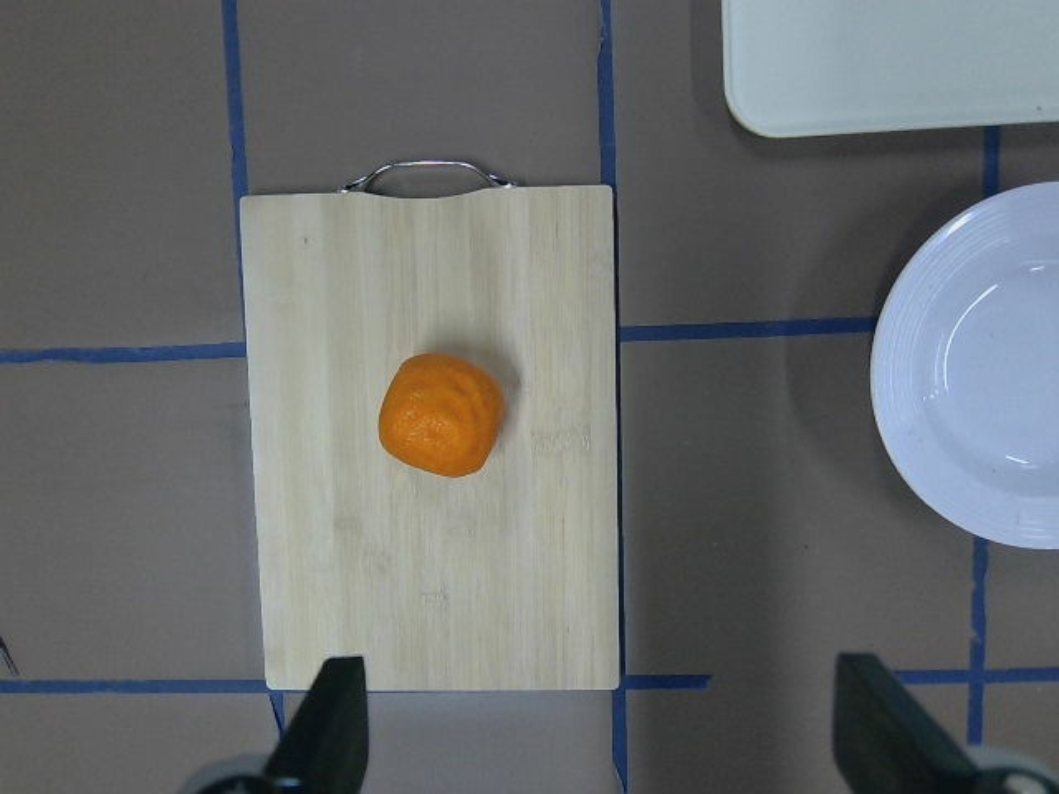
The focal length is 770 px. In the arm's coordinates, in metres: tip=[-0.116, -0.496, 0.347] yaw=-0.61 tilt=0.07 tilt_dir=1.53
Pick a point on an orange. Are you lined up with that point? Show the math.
Orange: at (442, 404)
Going straight down, the gripper lands at: (578, 459)
Offset right in the image ≈ -0.077 m
Offset up in the image ≈ 0.042 m
Image right, in the arm's axes = (cos(yaw), sin(yaw)) = (cos(-0.61), sin(-0.61)) = (0.820, -0.573)
Image up, in the arm's axes = (-sin(yaw), cos(yaw)) = (0.573, 0.820)
Move = offset right · image right + offset up · image up = -0.077 · (0.820, -0.573) + 0.042 · (0.573, 0.820) = (-0.039, 0.079) m
Target = tip + move = (-0.116, -0.496) + (-0.039, 0.079) = (-0.155, -0.417) m
Distance to move = √((-0.039)² + 0.079²) = 0.088 m
Lined up (within 0.02 m)? 0.088 ≥ 0.02, so no
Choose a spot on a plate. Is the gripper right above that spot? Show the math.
Plate: at (965, 351)
Going straight down, the gripper lands at: (578, 459)
Offset right in the image ≈ 0.248 m
Offset up in the image ≈ 0.066 m
Image right, in the arm's axes = (cos(yaw), sin(yaw)) = (cos(-0.61), sin(-0.61)) = (0.820, -0.573)
Image up, in the arm's axes = (-sin(yaw), cos(yaw)) = (0.573, 0.820)
Move = offset right · image right + offset up · image up = 0.248 · (0.820, -0.573) + 0.066 · (0.573, 0.820) = (0.241, -0.088) m
Target = tip + move = (-0.116, -0.496) + (0.241, -0.088) = (0.125, -0.584) m
Distance to move = √(0.241² + (-0.088)²) = 0.257 m
Lined up (within 0.02 m)? 0.257 ≥ 0.02, so no
